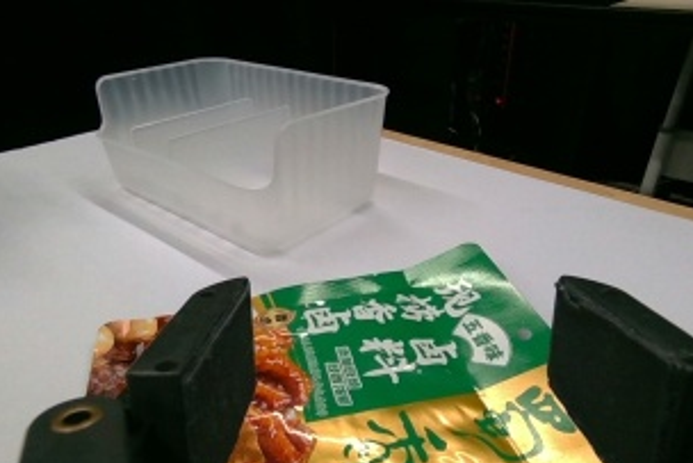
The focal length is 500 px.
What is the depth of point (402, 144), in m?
0.55
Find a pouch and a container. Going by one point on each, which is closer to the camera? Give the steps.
Pouch: pixel (377, 377), depth ≈ 23.7 cm
Container: pixel (240, 153), depth ≈ 44.2 cm
Comparison: 23.7 < 44.2
Closer to the camera: pouch
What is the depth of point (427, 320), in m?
0.27
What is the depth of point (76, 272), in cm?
33.5
